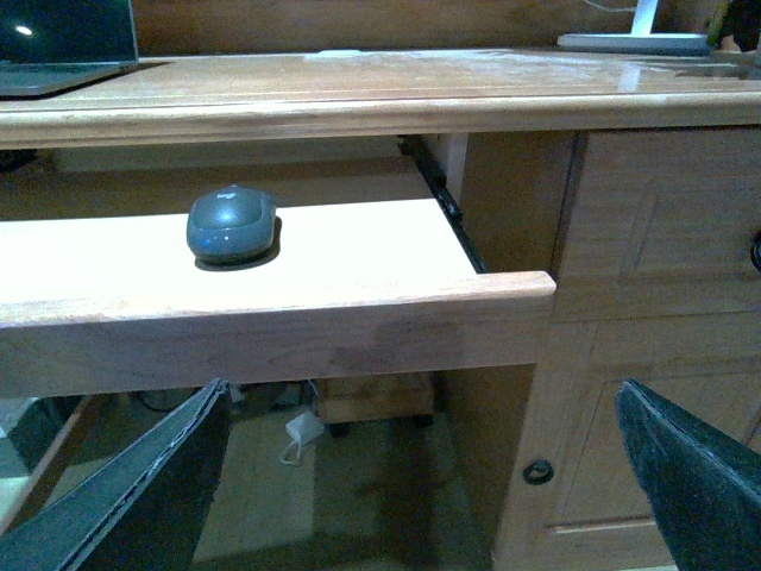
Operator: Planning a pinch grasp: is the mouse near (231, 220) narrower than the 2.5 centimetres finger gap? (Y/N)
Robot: N.
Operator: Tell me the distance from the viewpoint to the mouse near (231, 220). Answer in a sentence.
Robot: That's 30.3 centimetres.
